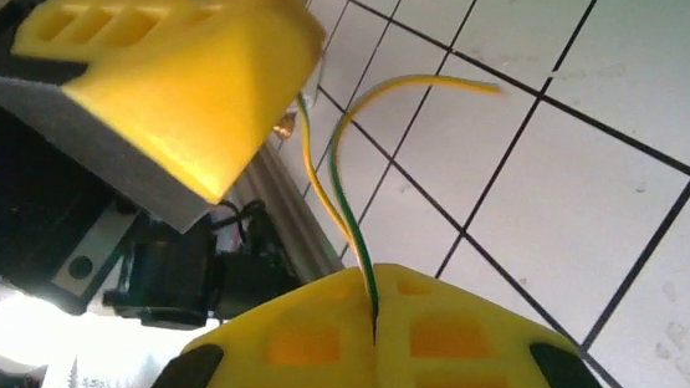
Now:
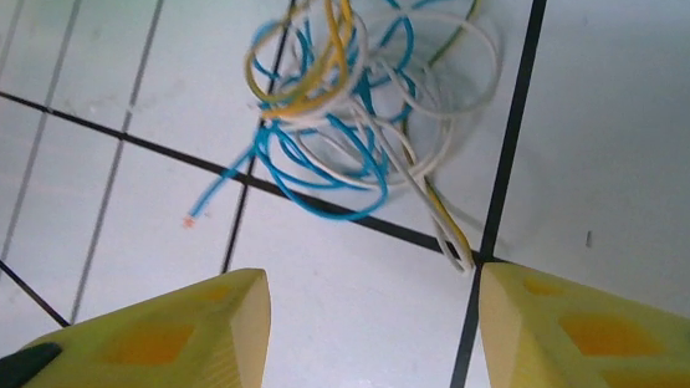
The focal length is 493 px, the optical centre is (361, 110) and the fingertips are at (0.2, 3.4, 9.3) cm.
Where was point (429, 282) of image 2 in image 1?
out of view
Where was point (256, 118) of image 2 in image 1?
out of view
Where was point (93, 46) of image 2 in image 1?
[511, 8]
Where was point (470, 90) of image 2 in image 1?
out of view
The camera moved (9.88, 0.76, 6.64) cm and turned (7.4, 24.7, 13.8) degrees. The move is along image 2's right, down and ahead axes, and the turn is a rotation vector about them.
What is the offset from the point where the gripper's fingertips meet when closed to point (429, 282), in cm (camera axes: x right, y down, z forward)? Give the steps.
Same point in image 1: out of view, so can't triangulate
Depth by eye ~ 14.2 cm
Right of the camera = (x - centre x) * depth / focal length = (429 - 361) * 14.2 / 493 = 2.0 cm
Down from the camera = (y - centre y) * depth / focal length = (282 - 110) * 14.2 / 493 = 5.0 cm
Offset = (right, down, depth) - fingertips = (2.0, 5.0, 14.2) - (0.2, 3.4, 9.3) = (1.8, 1.6, 4.9) cm
If I closed now, would that point be between the fingertips? no
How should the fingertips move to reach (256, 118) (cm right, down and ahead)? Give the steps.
Same point in image 1: out of view, so can't triangulate
Depth by eye ~ 19.8 cm
Right of the camera = (x - centre x) * depth / focal length = (256 - 361) * 19.8 / 493 = -4.2 cm
Down from the camera = (y - centre y) * depth / focal length = (118 - 110) * 19.8 / 493 = 0.3 cm
Offset = (right, down, depth) - fingertips = (-4.2, 0.3, 19.8) - (0.2, 3.4, 9.3) = (-4.4, -3.1, 10.5) cm
If I closed now, would that point be between the fingertips? no
